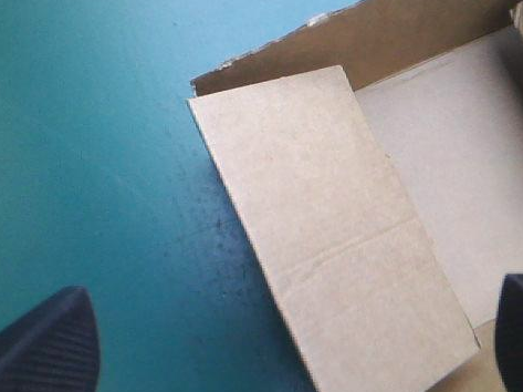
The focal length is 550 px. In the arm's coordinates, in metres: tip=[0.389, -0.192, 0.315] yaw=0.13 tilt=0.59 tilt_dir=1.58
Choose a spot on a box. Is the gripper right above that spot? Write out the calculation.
Box: pixel (426, 70)
Where the gripper would land: (266, 307)
Gap right in the image ≈ 0.115 m
Gap up in the image ≈ 0.158 m
Image right, in the arm's axes = (cos(yaw), sin(yaw)) = (cos(0.13), sin(0.13)) = (0.992, 0.130)
Image up, in the arm's axes = (-sin(yaw), cos(yaw)) = (-0.130, 0.992)
Move = gap right × image right + gap up × image up = 0.115 × (0.992, 0.130) + 0.158 × (-0.130, 0.992) = (0.094, 0.172) m
New position = tip + move = (0.389, -0.192) + (0.094, 0.172) = (0.483, -0.020) m
Length of the move = √(0.094² + 0.172²) = 0.196 m
Lined up (within 0.02 m)? 0.196 ≥ 0.02, so no
